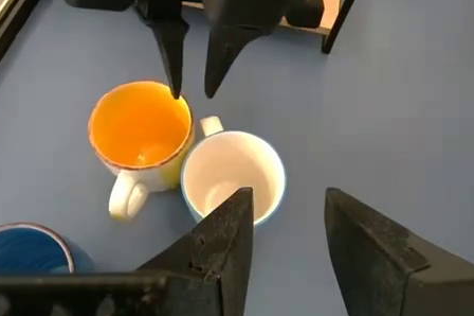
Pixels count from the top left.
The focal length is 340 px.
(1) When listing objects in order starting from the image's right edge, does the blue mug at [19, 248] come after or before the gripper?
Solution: After
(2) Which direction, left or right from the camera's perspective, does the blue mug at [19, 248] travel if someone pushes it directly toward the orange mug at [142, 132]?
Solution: Right
